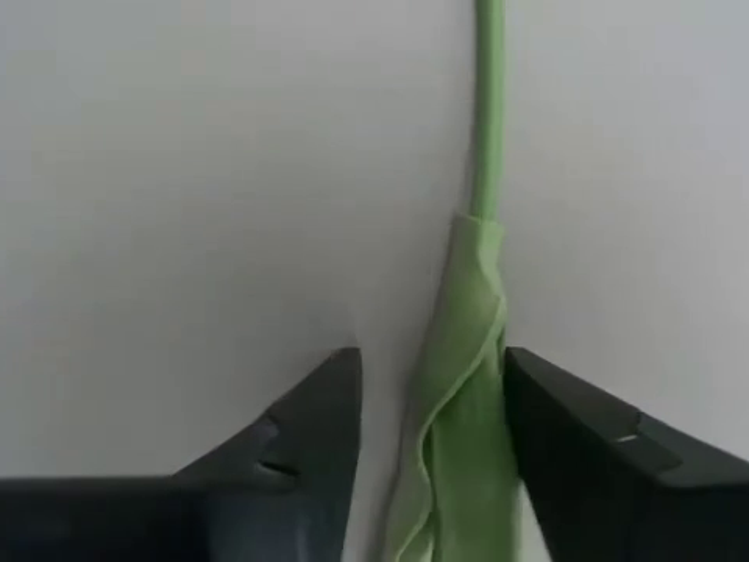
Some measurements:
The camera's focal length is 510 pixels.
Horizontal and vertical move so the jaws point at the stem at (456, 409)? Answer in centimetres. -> 0.7 cm to the right, then 1.3 cm down.
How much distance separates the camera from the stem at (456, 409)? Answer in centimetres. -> 11.7 cm.
